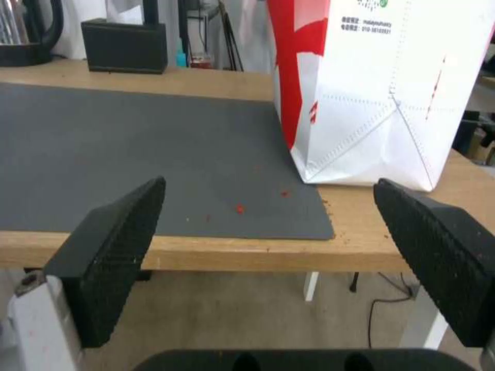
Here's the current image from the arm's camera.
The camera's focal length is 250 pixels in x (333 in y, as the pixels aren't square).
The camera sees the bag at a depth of 0.298 m.
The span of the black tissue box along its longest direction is 0.215 m.
